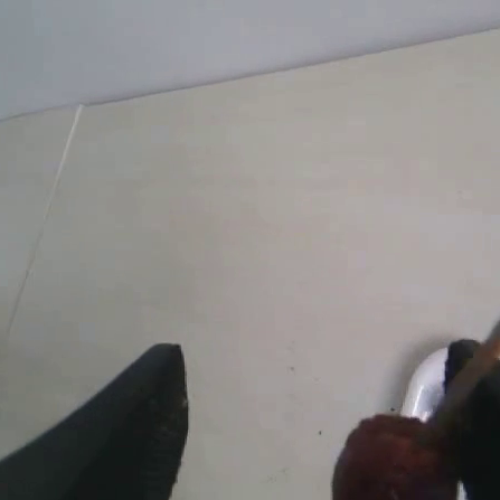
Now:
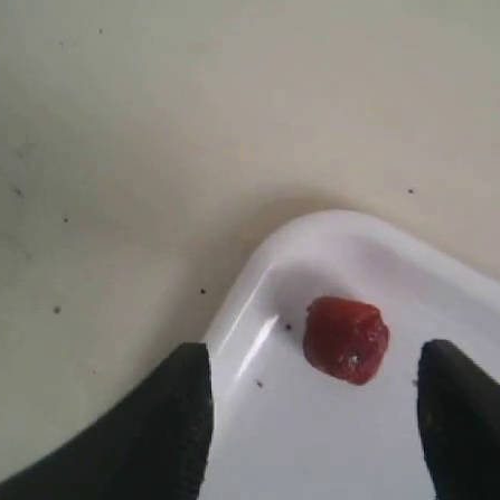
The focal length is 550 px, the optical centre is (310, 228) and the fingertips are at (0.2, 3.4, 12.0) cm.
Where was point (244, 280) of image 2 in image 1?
[409, 396]
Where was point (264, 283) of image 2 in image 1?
[421, 397]
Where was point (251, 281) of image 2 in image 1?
[413, 396]
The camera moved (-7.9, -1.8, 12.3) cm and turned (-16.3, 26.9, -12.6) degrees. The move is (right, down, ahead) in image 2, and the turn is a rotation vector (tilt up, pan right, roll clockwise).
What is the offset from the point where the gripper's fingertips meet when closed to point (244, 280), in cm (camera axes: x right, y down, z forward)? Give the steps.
Match in image 1: (409, 396)
Lens distortion: small
With the camera's turn undone = (409, 396) rotated by (16.3, -26.9, 12.6) degrees = (125, 224)
Shift in x = 125 - 244 = -119 px
Pixels from centre = 125 - 310 = -185 px
Depth = (focal length × move right - pixels from centre × move ahead) / shift = (550 × (-7.9) - (-185) × 12.3) / (-119) = (-4345 - (-2275.5)) / (-119) = -2069.5 / (-119) = 17.4 cm
Right of the camera = (x - centre x) × depth / focal length = (244 - 310) × 17.4 / 550 = -2.1 cm
Down from the camera = (y - centre y) × depth / focal length = (280 - 228) × 17.4 / 550 = 1.6 cm
Offset = (right, down, depth) - fingertips = (-2.1, 1.6, 17.4) - (0.2, 3.4, 12.0) = (-2.3, -1.8, 5.4) cm
Between the fingers? no
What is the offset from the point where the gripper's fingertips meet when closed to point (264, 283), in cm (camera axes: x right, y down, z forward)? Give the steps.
Match in image 1: (421, 397)
Lens distortion: small
With the camera's turn undone = (421, 397) rotated by (16.3, -26.9, 12.6) degrees = (137, 227)
Shift in x = 137 - 264 = -127 px
Pixels from centre = 137 - 310 = -173 px
Depth = (focal length × move right - pixels from centre × move ahead) / shift = (550 × (-7.9) - (-173) × 12.3) / (-127) = (-4345 - (-2127.9)) / (-127) = -2217.1 / (-127) = 17.5 cm
Right of the camera = (x - centre x) × depth / focal length = (264 - 310) × 17.5 / 550 = -1.5 cm
Down from the camera = (y - centre y) × depth / focal length = (283 - 228) × 17.5 / 550 = 1.8 cm
Offset = (right, down, depth) - fingertips = (-1.5, 1.8, 17.5) - (0.2, 3.4, 12.0) = (-1.7, -1.6, 5.5) cm
Between the fingers? no
